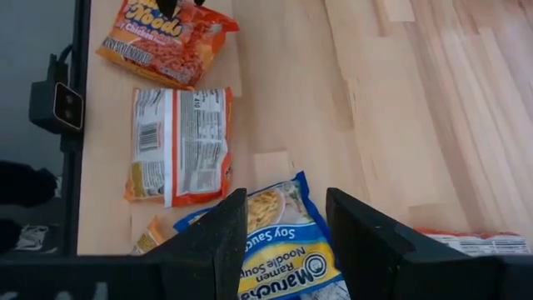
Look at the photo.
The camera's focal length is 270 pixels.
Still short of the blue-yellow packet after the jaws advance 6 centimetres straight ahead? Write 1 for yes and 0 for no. 1
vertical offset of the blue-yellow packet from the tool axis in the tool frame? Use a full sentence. Aligning the fingers with the blue-yellow packet, as seen in the wrist camera, takes a vertical move of 14.0 centimetres down.
